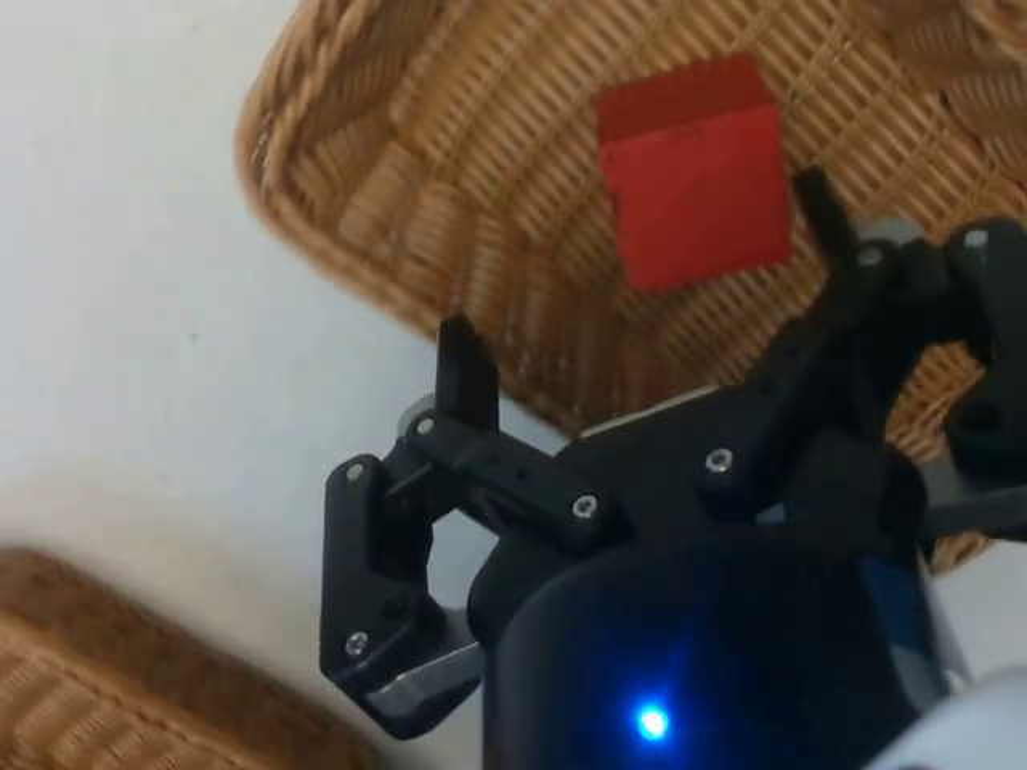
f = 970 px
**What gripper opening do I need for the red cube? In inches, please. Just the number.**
1.8

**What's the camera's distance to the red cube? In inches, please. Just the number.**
10.5

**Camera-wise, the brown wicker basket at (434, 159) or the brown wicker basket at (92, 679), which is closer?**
brown wicker basket at (434, 159)

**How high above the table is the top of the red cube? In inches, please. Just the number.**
2.9

